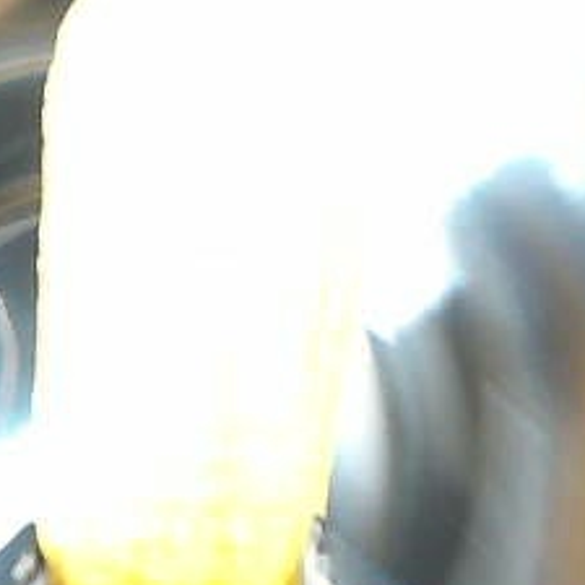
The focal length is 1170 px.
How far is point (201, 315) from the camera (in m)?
0.115
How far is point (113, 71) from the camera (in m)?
0.115
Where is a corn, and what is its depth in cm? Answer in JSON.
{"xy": [180, 360], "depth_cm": 11.5}
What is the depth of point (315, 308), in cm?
11.8
